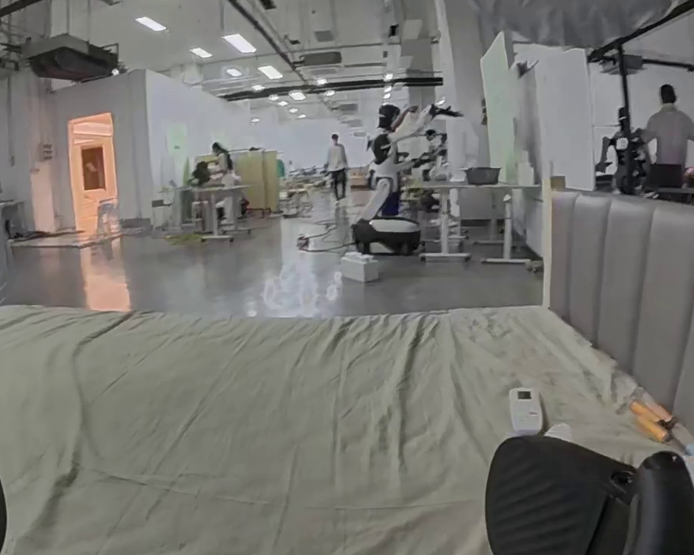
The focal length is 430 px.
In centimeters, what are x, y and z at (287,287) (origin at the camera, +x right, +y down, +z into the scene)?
(-48.2, 7.9, 349.7)

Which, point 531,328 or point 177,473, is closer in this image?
point 177,473

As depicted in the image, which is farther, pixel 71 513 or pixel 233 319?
pixel 233 319

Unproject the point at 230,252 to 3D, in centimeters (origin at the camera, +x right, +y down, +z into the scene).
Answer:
(-133.8, -28.2, 487.1)

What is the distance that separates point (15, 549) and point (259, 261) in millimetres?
4163

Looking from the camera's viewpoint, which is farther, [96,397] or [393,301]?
[393,301]

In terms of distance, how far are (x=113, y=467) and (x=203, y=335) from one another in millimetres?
567

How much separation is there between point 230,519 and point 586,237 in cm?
94.2

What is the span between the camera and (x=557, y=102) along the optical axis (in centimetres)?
288.9

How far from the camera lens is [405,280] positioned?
11.447 ft

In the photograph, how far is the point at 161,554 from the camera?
41.6 cm

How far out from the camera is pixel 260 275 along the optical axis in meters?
3.868

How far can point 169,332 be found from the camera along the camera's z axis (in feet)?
3.702

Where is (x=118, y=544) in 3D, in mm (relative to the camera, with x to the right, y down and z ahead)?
(-256, 339, 415)

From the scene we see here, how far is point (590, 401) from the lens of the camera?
72.2 cm

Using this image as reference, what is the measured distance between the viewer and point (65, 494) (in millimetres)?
476

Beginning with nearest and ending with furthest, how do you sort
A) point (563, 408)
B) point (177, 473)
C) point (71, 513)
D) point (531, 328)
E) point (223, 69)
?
point (71, 513)
point (177, 473)
point (563, 408)
point (531, 328)
point (223, 69)

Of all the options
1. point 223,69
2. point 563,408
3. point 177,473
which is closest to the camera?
point 177,473

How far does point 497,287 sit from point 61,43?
676.2 centimetres

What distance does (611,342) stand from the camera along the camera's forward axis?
851 millimetres

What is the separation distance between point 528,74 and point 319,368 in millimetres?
3754

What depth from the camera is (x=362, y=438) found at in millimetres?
683

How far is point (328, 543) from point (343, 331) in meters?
0.693
